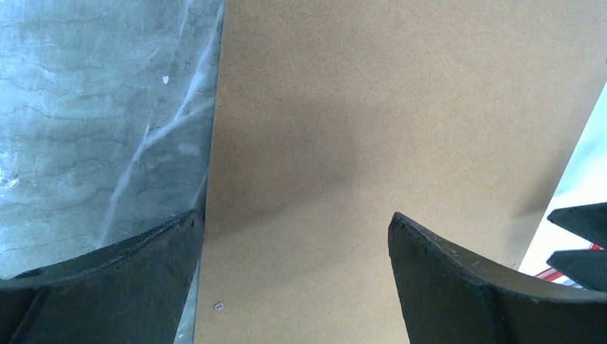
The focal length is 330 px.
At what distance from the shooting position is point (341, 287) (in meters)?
0.213

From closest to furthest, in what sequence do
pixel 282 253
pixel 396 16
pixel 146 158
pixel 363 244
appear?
pixel 146 158
pixel 396 16
pixel 282 253
pixel 363 244

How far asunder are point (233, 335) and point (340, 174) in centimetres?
11.1

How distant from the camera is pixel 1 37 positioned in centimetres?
9.8

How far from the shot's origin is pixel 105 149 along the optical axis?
122 mm

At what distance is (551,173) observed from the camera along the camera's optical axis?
290 mm

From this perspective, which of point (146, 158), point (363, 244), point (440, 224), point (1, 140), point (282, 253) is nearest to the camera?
point (1, 140)

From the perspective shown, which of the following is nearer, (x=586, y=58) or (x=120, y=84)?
(x=120, y=84)

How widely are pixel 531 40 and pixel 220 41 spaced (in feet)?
0.654

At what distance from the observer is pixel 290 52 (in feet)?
0.467

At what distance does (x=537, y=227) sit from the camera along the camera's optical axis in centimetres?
31.9

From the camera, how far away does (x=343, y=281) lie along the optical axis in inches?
8.36

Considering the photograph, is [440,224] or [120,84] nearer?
[120,84]

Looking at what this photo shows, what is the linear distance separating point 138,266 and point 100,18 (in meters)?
0.080

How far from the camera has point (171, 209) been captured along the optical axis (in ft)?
0.473

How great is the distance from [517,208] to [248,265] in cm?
24.4

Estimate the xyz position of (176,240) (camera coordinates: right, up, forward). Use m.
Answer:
(-0.046, -0.025, 0.120)

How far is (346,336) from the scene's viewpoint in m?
0.236

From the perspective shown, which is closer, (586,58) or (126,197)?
(126,197)

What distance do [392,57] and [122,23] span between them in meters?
0.120

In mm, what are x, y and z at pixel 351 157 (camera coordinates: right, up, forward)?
(26, 8, 178)

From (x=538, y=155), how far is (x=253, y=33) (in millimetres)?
256

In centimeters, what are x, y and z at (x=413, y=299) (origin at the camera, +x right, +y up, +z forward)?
(3.7, -4.3, 11.0)
